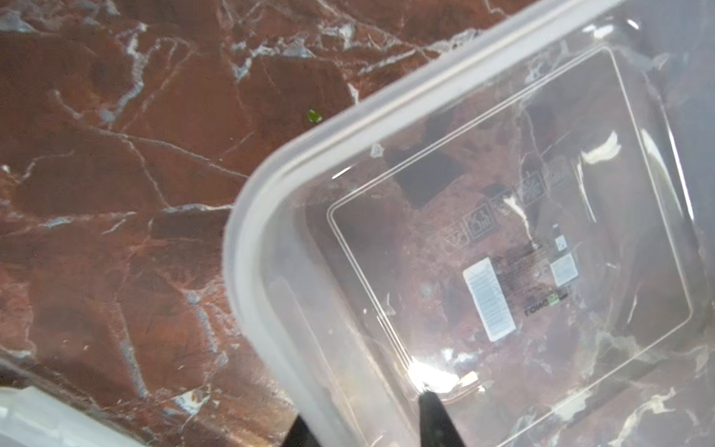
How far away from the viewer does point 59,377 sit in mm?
134

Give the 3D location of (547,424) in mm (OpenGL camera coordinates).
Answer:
(93, -92, -160)

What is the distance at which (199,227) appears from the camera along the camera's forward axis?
0.426ft

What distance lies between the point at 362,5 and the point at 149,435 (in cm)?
17.7

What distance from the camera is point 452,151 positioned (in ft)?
0.439

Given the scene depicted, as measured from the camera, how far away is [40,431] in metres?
0.135

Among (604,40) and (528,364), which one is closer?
(604,40)

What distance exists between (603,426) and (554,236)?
100mm

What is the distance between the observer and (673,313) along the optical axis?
15.7cm

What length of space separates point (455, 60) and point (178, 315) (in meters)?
0.141

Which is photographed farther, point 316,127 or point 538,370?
point 538,370

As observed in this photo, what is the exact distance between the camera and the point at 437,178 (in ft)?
0.443

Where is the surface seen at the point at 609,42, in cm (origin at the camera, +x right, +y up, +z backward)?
(10.5, 7.0, -13.3)

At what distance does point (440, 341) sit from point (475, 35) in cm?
11.9

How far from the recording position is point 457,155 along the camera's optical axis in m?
0.134

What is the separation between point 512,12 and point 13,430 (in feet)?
0.785

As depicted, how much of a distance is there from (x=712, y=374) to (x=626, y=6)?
0.585 ft

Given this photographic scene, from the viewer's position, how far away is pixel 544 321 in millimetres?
151

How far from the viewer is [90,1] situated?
0.376 feet

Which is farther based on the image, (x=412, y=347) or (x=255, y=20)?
(x=412, y=347)

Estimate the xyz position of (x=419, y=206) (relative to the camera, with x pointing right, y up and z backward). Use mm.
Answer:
(26, 7, -136)
